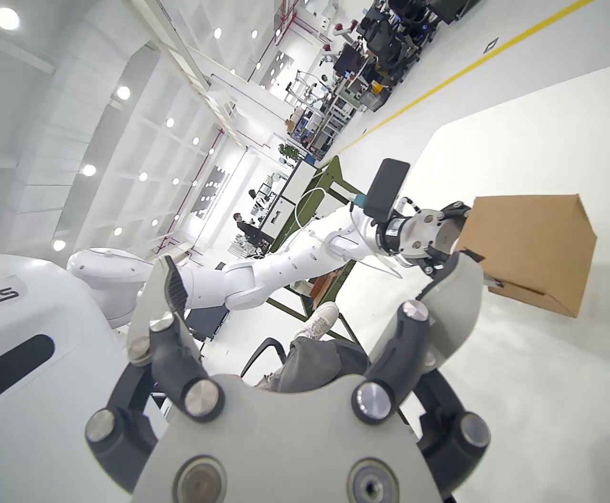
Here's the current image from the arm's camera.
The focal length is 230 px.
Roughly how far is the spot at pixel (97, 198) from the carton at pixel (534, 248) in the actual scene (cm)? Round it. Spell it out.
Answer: Five hundred twenty-two centimetres.
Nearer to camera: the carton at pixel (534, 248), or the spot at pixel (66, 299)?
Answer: The carton at pixel (534, 248).
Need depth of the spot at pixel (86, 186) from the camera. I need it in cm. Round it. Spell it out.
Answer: Three hundred sixty centimetres.
